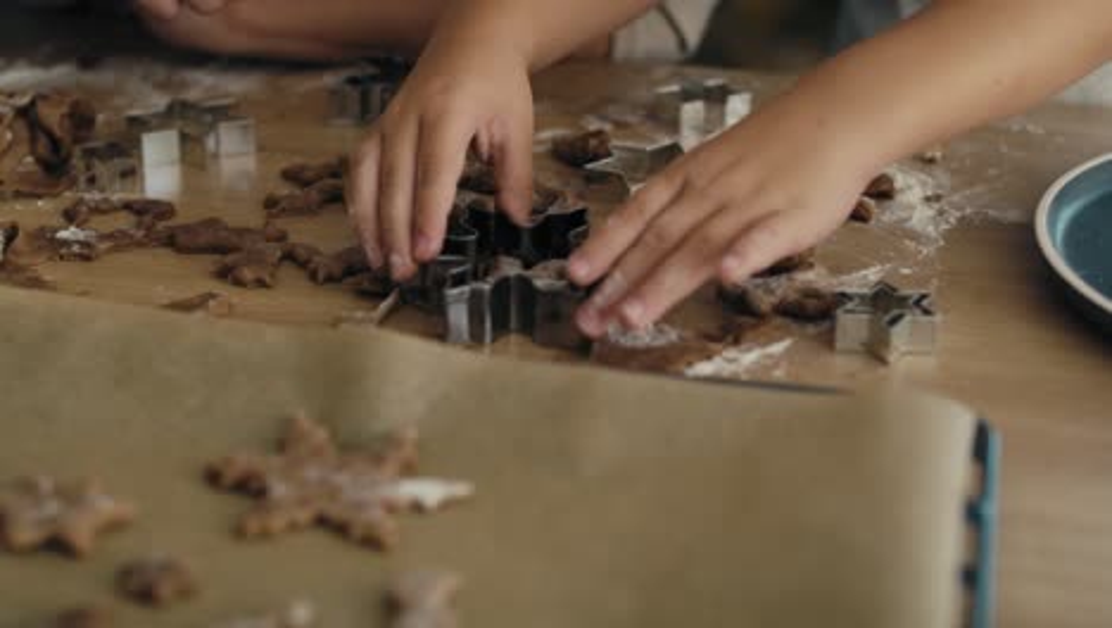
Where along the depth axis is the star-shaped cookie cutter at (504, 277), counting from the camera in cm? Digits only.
95.0
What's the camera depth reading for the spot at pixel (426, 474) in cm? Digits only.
82.0
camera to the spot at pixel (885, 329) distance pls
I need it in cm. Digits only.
93.4
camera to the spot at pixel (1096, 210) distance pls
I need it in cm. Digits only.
104.1
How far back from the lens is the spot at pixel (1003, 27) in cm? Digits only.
96.9
